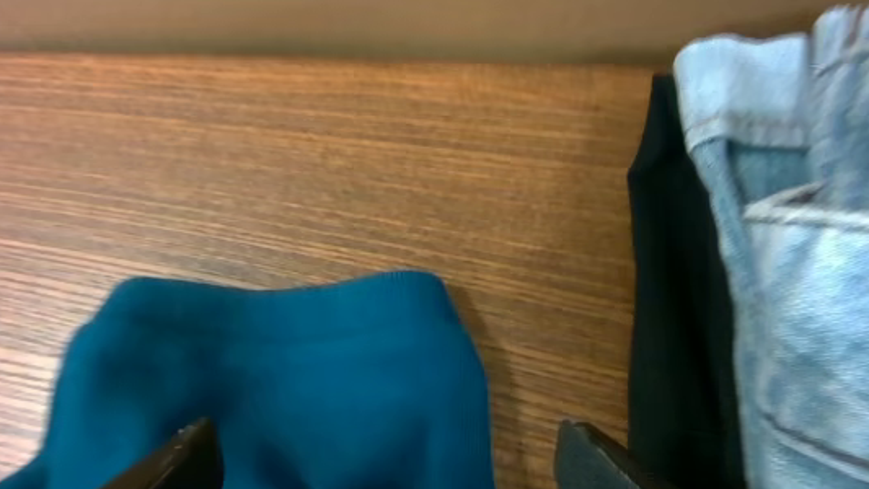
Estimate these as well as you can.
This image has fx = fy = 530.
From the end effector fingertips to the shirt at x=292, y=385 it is 7.2 cm.
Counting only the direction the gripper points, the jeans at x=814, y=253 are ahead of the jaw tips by 0.8 cm.
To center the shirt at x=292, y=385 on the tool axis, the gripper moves 3.3 cm to the left and 3.1 cm down.
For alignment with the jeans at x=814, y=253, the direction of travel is right.
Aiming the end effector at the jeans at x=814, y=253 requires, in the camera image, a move up.
